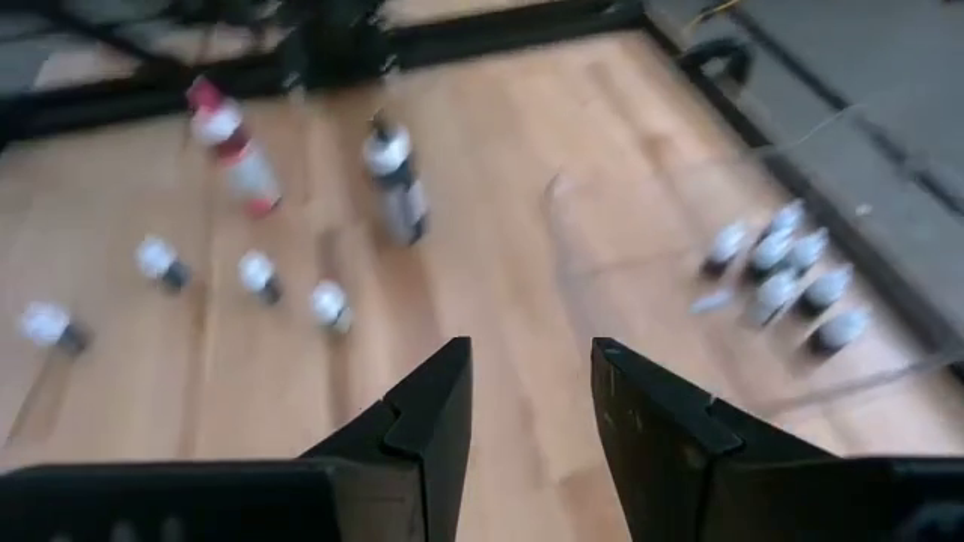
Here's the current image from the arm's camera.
(1) Along the line the hand is pointing, how far ahead of the fingertips does the small bottle at <161, 268> lie?
Solution: 25.2 cm
(2) What direction, left or right, puts the gripper in line with the small bottle at <161, 268>?
Solution: left
